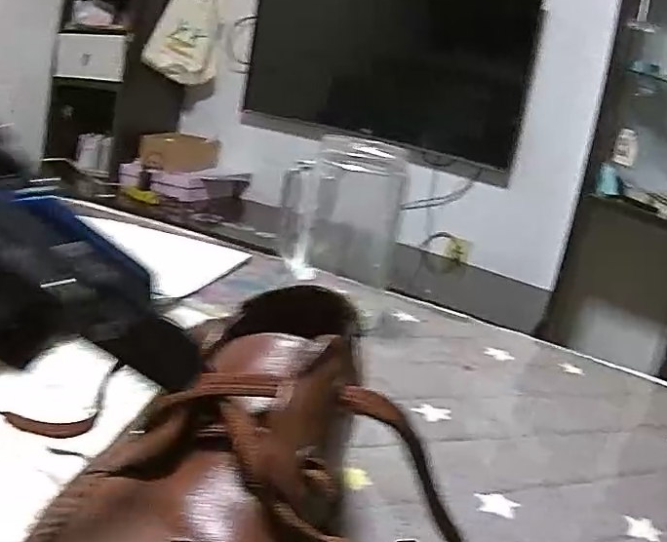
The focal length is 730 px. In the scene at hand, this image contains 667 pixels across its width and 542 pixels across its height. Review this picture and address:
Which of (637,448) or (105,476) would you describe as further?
(637,448)

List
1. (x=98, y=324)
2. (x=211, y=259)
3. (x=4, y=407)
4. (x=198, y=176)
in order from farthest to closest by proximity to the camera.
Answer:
1. (x=198, y=176)
2. (x=211, y=259)
3. (x=4, y=407)
4. (x=98, y=324)

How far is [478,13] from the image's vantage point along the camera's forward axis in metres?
2.304

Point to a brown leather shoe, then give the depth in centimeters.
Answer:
(218, 474), 22.3 centimeters

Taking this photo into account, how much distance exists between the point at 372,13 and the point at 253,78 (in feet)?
1.726

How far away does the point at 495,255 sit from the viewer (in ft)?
8.109

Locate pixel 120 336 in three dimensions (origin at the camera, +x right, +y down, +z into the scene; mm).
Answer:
(-49, 14, 161)

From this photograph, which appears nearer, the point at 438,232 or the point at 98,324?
the point at 98,324

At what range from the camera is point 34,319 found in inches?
5.08

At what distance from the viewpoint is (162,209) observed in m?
2.441

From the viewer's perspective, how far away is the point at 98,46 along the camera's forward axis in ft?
8.399

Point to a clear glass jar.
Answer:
(345, 211)

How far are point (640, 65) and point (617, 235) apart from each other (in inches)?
21.18

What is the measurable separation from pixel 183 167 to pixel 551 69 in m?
1.348

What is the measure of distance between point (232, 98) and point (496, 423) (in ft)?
8.074

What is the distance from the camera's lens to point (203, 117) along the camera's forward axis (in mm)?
2821

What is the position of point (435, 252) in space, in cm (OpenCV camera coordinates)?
(35.8, -6.7, 256.3)

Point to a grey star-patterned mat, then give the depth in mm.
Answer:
(638, 454), 455 mm

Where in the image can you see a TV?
(394, 59)

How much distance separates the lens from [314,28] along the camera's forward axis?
2.535m

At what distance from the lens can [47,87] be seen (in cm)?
268.2
